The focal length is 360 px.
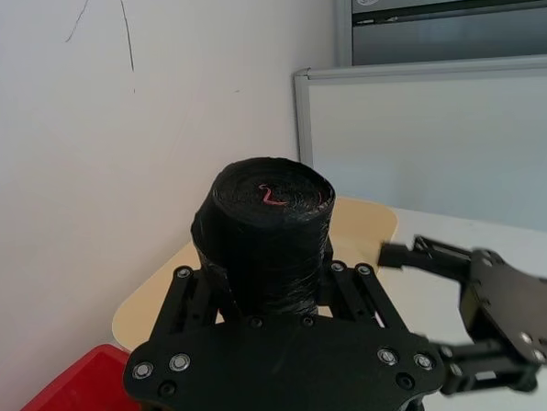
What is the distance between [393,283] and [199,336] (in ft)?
1.852

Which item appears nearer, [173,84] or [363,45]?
[173,84]

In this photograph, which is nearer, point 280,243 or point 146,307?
point 280,243

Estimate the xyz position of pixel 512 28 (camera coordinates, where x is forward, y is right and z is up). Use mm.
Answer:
(898, 591, 438)

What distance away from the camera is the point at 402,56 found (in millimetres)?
1017

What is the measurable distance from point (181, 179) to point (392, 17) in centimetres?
79.5

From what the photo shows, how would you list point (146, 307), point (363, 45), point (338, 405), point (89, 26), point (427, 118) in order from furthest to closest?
1. point (363, 45)
2. point (427, 118)
3. point (146, 307)
4. point (89, 26)
5. point (338, 405)

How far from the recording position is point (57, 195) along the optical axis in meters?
0.380

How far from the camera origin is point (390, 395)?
0.095 meters

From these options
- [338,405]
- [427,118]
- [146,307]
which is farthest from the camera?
[427,118]

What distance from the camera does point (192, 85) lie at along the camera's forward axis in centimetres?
52.7

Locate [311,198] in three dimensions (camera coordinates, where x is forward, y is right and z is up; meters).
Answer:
(0.139, 0.015, 0.003)

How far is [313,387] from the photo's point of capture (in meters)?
0.096

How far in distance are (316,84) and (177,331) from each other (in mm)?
760

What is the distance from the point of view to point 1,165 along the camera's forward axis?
1.075ft

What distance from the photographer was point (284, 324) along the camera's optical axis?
0.388ft

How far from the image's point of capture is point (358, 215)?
0.685 m

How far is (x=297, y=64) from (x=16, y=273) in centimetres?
67.5

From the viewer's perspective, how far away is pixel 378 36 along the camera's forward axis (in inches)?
40.07

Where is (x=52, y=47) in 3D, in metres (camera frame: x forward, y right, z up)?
(0.346, -0.216, 0.155)

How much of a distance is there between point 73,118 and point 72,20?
0.316ft

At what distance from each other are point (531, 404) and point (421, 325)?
148 millimetres

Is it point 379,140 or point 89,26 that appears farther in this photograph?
point 379,140
